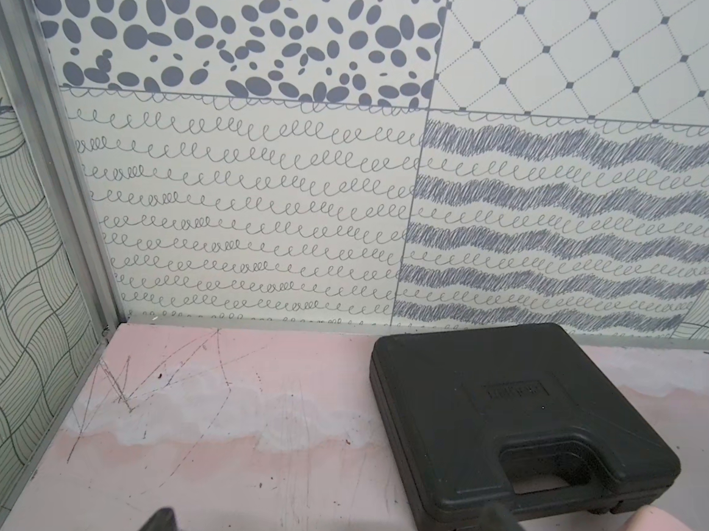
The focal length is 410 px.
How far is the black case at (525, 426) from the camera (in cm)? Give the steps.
Real span ≈ 18.9 cm
Edges: (508, 327), (541, 516)
Span in pixels = √((541 - 508)² + (516 - 327)²) = 192 px
Depth = focal length · real span / span in pixels = 410 · 18.9 / 192 = 40.4 cm
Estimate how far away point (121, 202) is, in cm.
49.3
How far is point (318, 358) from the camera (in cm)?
51.1
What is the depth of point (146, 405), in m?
0.44
